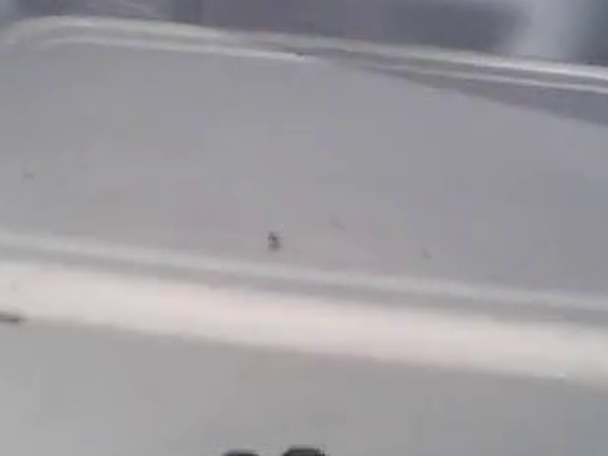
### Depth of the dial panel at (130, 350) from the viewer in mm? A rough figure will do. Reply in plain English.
I can't spot any dial panel.

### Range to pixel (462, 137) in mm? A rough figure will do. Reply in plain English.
Relative to the camera, pixel (462, 137) sits at a depth of 231 millimetres.

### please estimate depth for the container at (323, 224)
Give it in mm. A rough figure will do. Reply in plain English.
From the lens, the container at (323, 224) is about 189 millimetres away.

